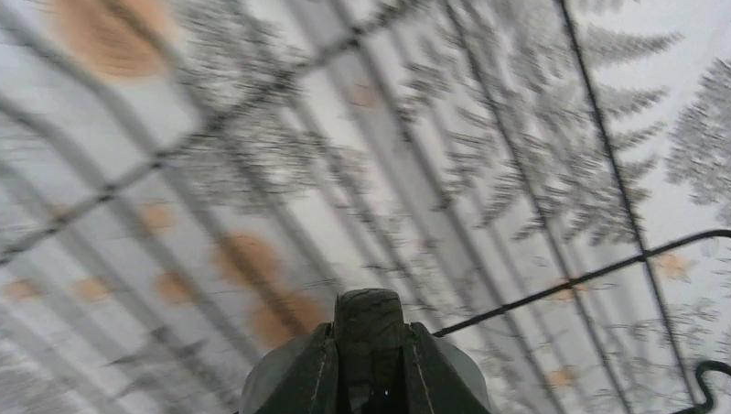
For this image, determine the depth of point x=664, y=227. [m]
0.164 m

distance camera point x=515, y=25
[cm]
13.2 cm

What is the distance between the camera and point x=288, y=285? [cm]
18.3 cm

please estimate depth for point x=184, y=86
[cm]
14.5 cm

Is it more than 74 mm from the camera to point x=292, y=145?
yes

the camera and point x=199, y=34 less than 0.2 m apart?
yes

